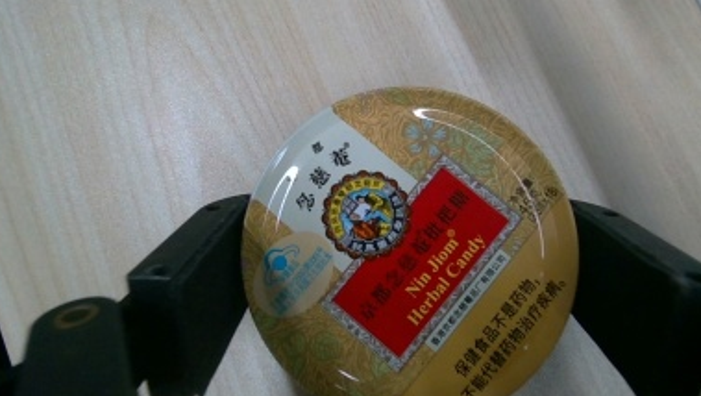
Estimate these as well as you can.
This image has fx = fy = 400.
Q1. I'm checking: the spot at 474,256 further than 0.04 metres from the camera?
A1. yes

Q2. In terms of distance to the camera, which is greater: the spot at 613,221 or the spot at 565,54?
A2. spot at 565,54

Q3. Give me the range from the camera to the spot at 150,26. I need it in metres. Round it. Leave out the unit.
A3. 0.12

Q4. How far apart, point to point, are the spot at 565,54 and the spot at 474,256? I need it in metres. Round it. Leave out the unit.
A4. 0.07

